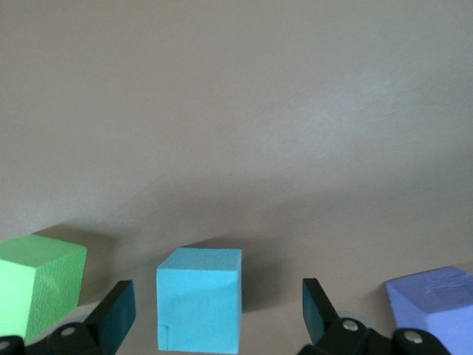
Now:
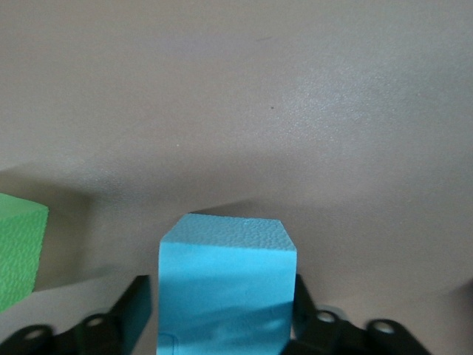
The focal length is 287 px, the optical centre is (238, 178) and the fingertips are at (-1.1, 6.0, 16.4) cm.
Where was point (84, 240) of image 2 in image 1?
[111, 269]
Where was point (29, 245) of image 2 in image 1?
[76, 274]
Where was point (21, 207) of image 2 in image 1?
[70, 249]
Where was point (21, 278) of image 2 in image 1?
[71, 296]
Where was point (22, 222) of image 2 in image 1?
[72, 259]
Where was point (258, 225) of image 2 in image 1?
[223, 253]
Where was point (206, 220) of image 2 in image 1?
[190, 252]
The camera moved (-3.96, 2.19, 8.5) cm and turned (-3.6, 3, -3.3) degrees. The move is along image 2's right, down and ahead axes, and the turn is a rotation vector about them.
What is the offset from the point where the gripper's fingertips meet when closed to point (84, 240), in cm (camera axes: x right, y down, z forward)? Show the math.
In image 1: (111, 269)
Lens distortion: small
Corrected for the turn = (111, 269) rotated by (3.6, -3, 3.3) degrees = (90, 244)
Disparity in x = 90 - 84 = 6 px, too small to triangulate
Depth by eye ≈ 18.8 cm
Right of the camera = (x - centre x) × depth / focal length = (84 - 238) × 18.8 / 287 = -10.1 cm
Down from the camera = (y - centre y) × depth / focal length = (240 - 178) × 18.8 / 287 = 4.1 cm
From the fingertips = (right, down, depth) - fingertips = (-10.1, 4.1, 18.8) - (-1.1, 6.0, 16.4) = (-9.0, -1.9, 2.4) cm
Would closing now pinch that exact spot? no
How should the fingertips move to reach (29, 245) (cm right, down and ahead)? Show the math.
In image 1: (76, 274)
Lens distortion: small
Corrected for the turn = (76, 274) rotated by (3.6, -3, 3.3) degrees = (54, 247)
Disparity in x = 54 - 29 = 25 px
Pixels from centre = 54 - 238 = -184 px
Depth = (focal length × move right - pixels from centre × move ahead) / disparity = (287 × (-3.96) - (-184) × 8.5) / 25 = (-1136.52 - (-1564)) / 25 = 427.48 / 25 = 17.1 cm
Right of the camera ≈ -12.6 cm
Down from the camera ≈ 4.1 cm
From the fingertips = (right, down, depth) - fingertips = (-12.6, 4.1, 17.1) - (-1.1, 6.0, 16.4) = (-11.5, -1.9, 0.7) cm
Would closing now pinch that exact spot? no
